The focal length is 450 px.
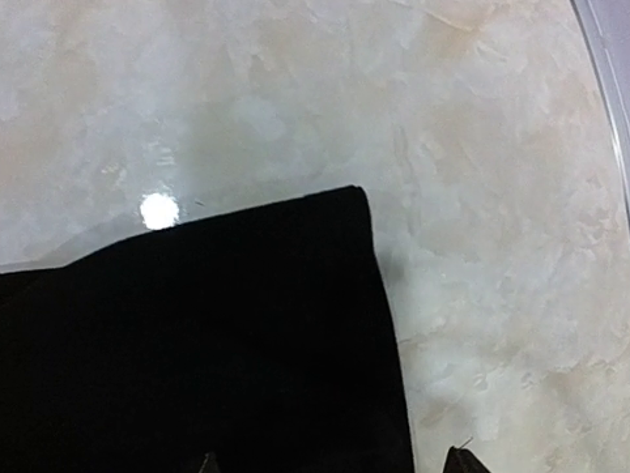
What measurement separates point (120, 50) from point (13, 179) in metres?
0.08

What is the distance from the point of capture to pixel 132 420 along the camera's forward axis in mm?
171

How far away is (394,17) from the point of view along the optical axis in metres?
0.20

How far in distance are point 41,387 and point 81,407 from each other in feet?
0.07

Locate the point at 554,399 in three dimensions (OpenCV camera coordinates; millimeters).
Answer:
(129, 88, 206)

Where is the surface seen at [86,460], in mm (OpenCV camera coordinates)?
(-104, 100, 166)

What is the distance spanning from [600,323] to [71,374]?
0.27 metres

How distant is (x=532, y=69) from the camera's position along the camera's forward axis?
21.2 centimetres

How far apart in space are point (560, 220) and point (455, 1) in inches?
5.06

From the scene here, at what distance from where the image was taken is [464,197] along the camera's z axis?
20.2 cm

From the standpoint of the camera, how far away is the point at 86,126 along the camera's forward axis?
179 mm

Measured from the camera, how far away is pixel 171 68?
18.6 centimetres

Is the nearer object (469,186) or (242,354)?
(242,354)

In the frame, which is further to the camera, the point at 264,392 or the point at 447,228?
the point at 447,228

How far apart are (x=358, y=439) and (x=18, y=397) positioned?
0.16 metres

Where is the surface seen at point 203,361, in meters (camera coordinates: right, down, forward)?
(-0.047, 0.052, 0.177)

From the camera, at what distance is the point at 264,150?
190 millimetres

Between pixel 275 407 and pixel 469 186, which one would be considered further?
pixel 469 186

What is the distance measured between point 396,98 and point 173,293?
0.13 m

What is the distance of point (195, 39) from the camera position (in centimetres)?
18.8

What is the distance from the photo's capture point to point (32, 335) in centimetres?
16.6
